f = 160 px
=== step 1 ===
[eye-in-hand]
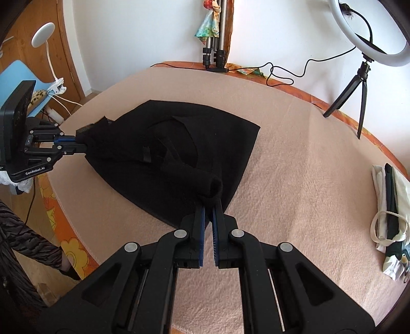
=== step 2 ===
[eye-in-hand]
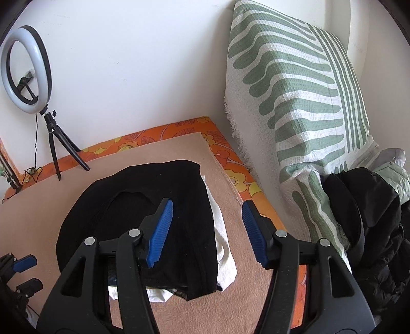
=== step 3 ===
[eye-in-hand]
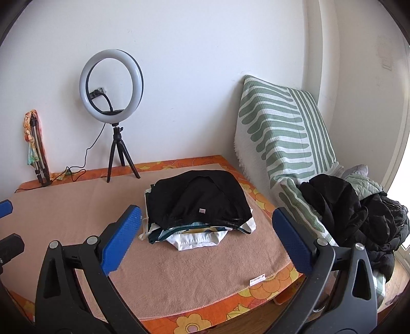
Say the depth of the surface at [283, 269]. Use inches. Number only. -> 11.0
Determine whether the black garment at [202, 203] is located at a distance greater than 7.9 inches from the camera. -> yes
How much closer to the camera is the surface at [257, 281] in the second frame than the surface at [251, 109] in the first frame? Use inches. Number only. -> 3.1
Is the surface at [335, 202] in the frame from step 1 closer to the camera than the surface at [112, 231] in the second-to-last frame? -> yes
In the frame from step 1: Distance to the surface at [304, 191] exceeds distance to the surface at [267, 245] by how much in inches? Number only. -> 3.6
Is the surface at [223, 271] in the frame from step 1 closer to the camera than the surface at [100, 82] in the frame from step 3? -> yes
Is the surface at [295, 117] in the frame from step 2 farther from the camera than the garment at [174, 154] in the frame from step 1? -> yes
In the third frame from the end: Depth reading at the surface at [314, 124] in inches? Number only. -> 10.2
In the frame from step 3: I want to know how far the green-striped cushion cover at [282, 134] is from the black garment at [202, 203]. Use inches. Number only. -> 19.9
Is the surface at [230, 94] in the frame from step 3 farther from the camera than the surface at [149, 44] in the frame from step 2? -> yes
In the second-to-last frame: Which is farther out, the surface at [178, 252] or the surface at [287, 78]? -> surface at [287, 78]
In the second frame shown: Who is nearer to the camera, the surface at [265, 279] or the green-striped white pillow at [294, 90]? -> surface at [265, 279]
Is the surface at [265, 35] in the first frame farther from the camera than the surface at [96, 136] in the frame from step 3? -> no
